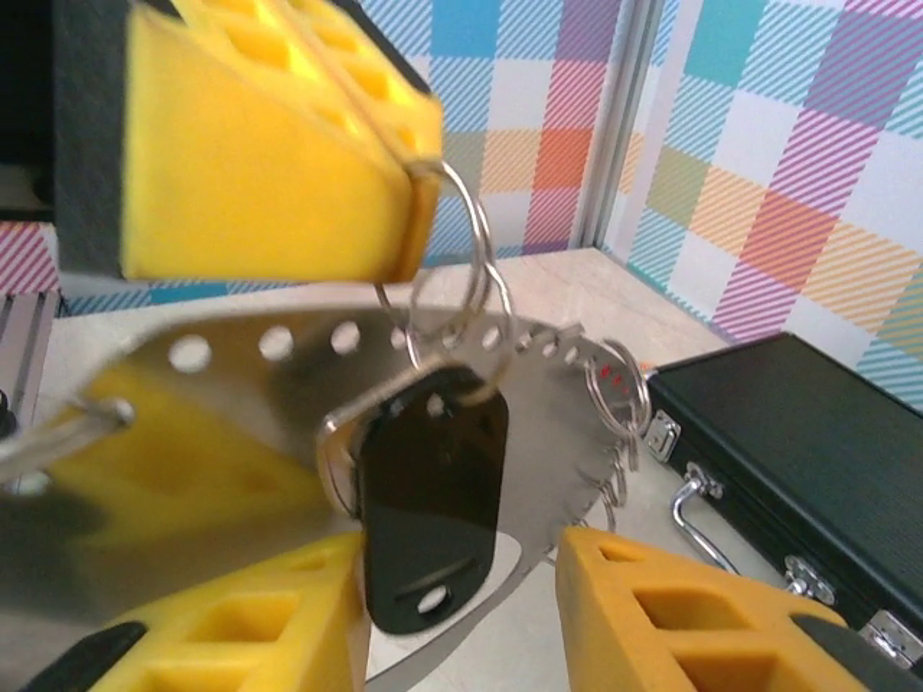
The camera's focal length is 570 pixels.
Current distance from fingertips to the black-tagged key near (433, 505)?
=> 0.4 in.
